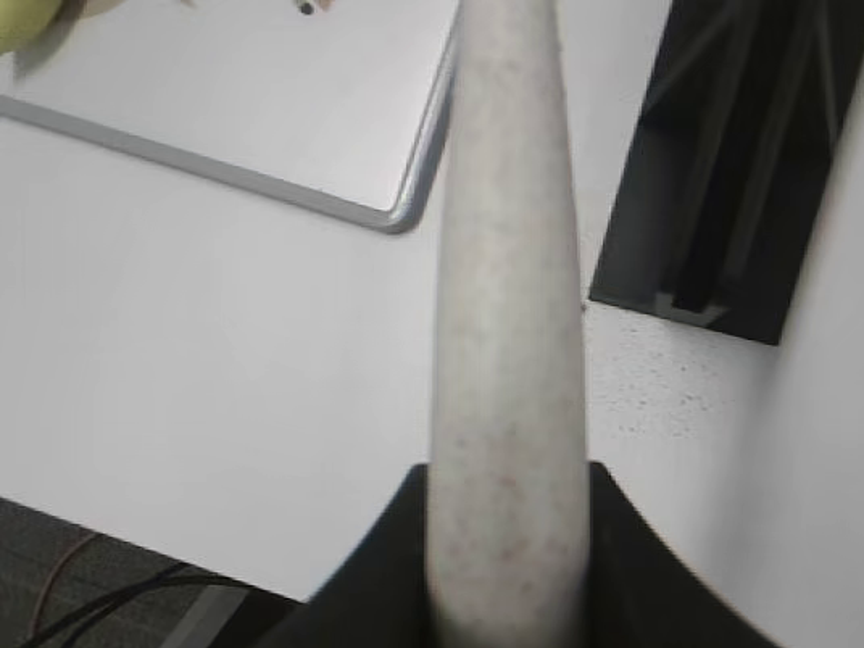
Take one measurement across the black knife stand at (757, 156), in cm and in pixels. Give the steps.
True size ~ 7.8 cm
Edges: (636, 121), (827, 177)
Size in the image = sqrt((827 - 636)**2 + (177 - 121)**2) = 199 px
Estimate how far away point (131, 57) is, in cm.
36.5
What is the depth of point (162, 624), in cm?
125.7
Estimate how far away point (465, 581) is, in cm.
8.3
